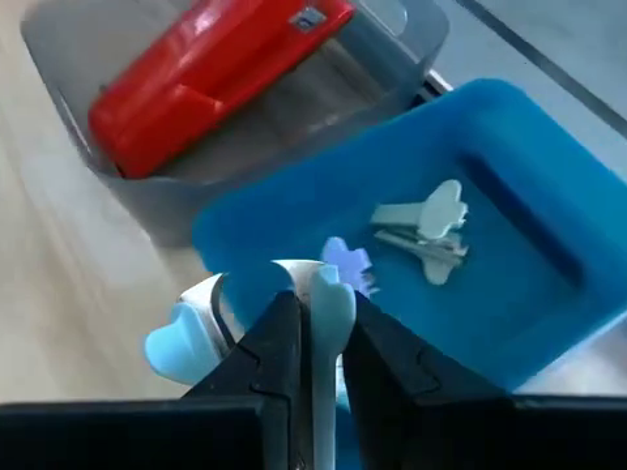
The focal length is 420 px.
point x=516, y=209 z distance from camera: 25.8 cm.
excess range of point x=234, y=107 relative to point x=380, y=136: 4.4 cm.
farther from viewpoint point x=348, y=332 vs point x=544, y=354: Point x=544, y=354.
